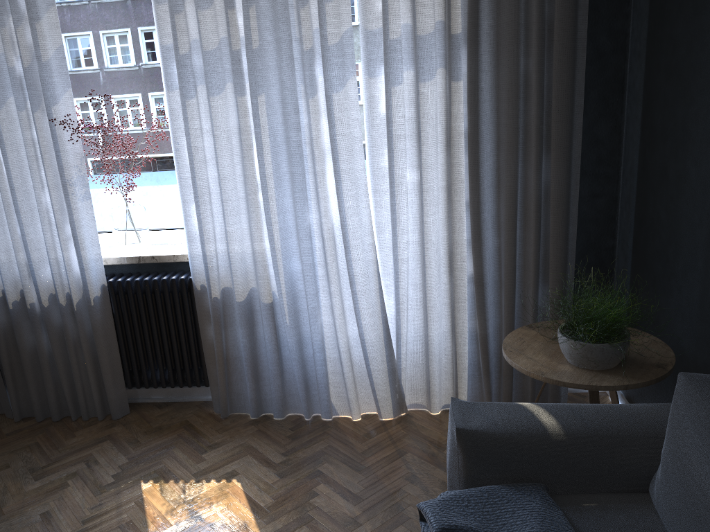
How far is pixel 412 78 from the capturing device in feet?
8.70

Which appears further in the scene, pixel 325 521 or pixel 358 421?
pixel 358 421

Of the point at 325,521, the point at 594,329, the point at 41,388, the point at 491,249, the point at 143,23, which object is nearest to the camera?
the point at 594,329

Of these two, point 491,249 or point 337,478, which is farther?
point 491,249

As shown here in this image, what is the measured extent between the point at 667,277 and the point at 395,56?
142cm

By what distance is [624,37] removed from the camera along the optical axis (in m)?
2.70

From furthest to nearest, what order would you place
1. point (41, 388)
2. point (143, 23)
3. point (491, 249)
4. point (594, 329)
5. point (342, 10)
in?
point (41, 388) → point (143, 23) → point (491, 249) → point (342, 10) → point (594, 329)

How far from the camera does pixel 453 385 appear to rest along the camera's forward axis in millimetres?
3054

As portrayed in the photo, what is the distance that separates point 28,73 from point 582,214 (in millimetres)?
2602

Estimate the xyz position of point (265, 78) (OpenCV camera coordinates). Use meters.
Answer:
(-0.39, -0.86, 2.67)

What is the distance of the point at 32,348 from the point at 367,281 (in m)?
1.77

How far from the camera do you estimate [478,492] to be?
1.76 metres

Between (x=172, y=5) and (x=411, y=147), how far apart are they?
3.85 ft

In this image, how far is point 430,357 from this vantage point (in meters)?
2.98

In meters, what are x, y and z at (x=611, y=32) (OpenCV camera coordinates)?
(1.13, -1.07, 2.70)

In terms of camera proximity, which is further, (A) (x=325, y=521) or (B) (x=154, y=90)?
(B) (x=154, y=90)

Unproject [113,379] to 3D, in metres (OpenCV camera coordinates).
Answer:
(-1.24, 0.54, 3.16)

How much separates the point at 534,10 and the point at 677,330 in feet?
4.55

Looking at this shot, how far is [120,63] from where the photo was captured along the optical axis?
3.09m

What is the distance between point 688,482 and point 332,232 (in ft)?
5.81

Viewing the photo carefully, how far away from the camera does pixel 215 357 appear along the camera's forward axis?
306 cm

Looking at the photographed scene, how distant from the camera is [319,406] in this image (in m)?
3.11

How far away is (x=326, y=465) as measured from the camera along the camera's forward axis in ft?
8.86
